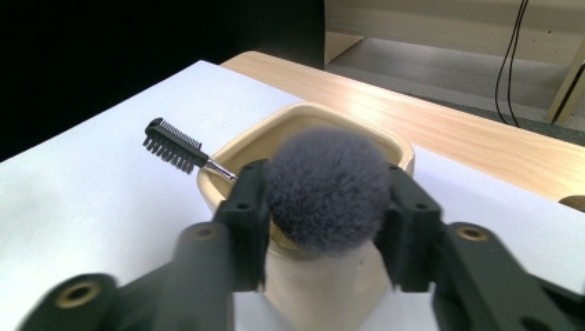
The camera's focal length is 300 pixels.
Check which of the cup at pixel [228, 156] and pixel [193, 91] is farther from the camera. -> Pixel [193, 91]
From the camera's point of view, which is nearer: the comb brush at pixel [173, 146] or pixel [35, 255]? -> The comb brush at pixel [173, 146]
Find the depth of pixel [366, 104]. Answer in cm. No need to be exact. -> 38 cm
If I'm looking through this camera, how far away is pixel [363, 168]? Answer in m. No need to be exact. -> 0.06 m
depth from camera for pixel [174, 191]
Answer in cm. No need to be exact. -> 30 cm
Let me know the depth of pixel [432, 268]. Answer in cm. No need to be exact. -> 8 cm
